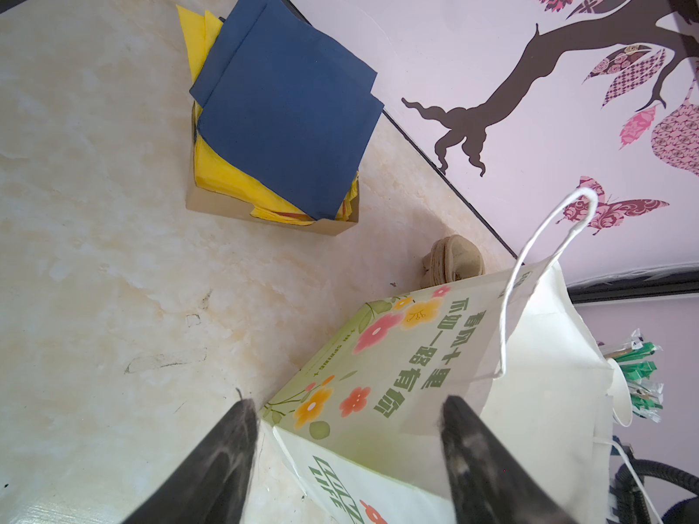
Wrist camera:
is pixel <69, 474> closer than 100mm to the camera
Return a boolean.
False
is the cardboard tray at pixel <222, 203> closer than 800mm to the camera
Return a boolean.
True
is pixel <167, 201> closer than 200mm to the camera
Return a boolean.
False
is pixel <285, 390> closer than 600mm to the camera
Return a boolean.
True
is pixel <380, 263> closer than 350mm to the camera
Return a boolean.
False
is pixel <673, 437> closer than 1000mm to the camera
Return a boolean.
True
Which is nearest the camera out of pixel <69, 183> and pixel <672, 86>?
pixel <69, 183>
